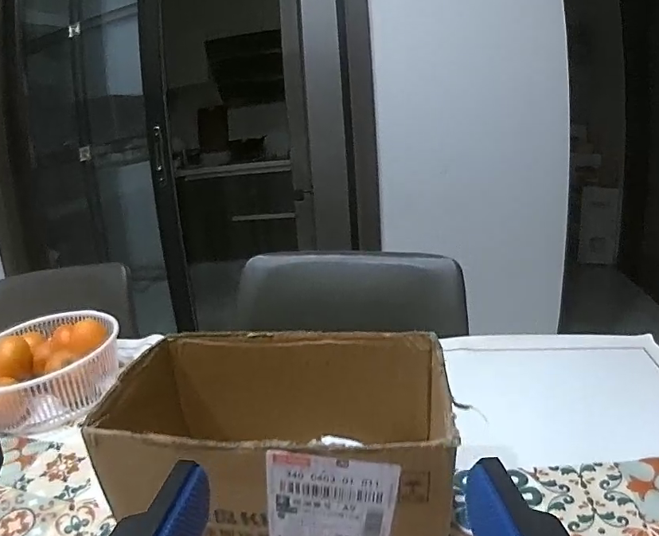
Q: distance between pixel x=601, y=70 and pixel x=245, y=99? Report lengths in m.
2.64 meters.
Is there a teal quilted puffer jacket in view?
Nope.
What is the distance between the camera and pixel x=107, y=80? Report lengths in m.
1.61 meters.
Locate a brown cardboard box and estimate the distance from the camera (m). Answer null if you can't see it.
x=282, y=426, 0.41 meters
